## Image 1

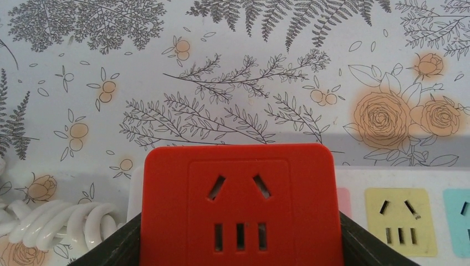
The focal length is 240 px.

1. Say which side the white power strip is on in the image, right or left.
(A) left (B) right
(B) right
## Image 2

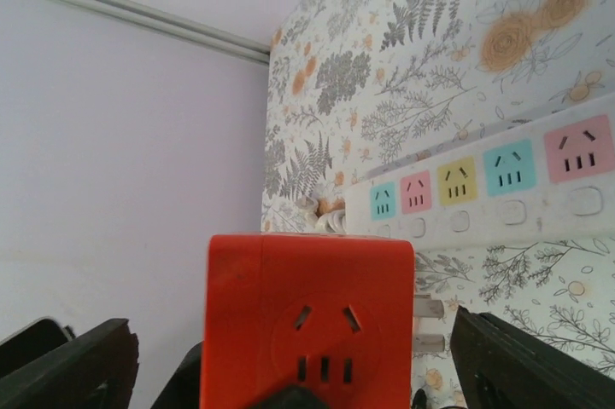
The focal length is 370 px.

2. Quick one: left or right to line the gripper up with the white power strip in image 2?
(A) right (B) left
(A) right
